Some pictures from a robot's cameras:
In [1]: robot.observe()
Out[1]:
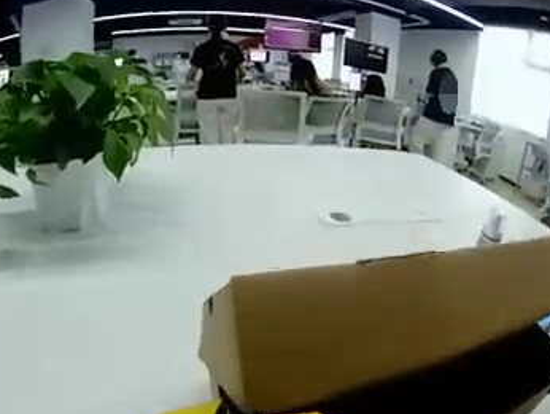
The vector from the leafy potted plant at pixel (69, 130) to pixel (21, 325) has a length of 0.3 metres.
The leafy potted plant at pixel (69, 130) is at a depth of 0.4 metres.
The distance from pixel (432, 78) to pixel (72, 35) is 5.2 metres.
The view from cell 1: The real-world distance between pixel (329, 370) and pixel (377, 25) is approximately 7.4 metres.
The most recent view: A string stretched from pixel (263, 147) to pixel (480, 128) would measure 4.5 metres.
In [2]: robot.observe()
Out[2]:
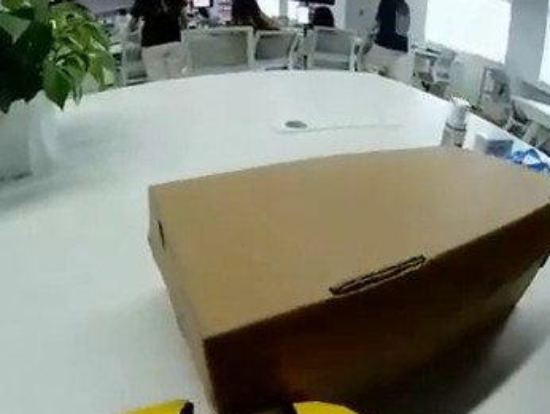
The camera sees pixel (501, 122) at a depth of 4.0 metres.
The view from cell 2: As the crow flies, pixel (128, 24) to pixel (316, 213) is 3.0 metres.
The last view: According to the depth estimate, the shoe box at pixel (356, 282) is 0.1 metres from the camera.
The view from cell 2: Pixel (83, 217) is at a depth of 0.3 metres.
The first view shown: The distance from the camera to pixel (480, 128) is 4.2 metres.
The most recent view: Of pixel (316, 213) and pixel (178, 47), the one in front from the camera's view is pixel (316, 213).
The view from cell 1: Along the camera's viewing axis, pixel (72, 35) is 4.2 metres out.
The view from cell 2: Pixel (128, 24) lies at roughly 2.4 metres from the camera.
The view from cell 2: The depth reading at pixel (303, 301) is 0.1 metres.
